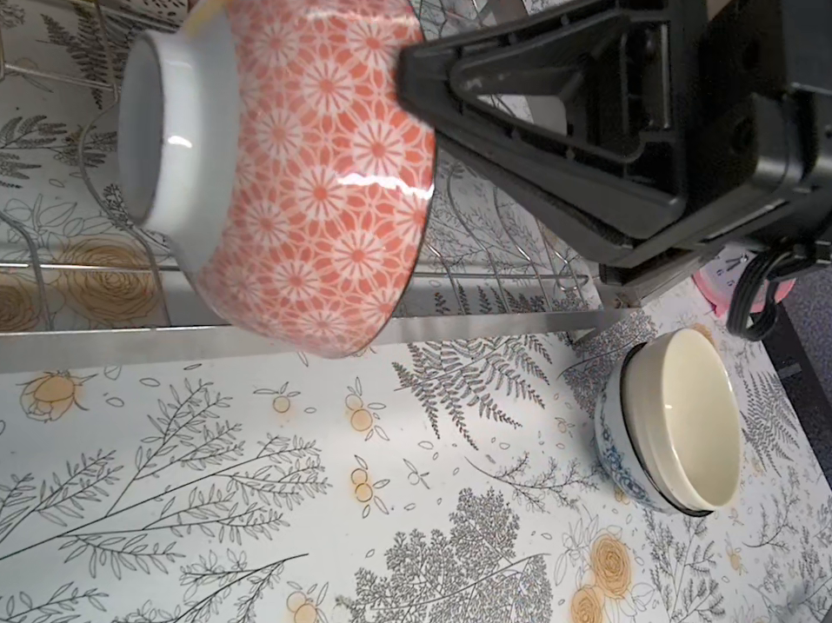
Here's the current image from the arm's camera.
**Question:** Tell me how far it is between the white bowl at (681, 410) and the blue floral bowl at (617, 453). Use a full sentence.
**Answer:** A straight line from the white bowl at (681, 410) to the blue floral bowl at (617, 453) would be 7.5 centimeters long.

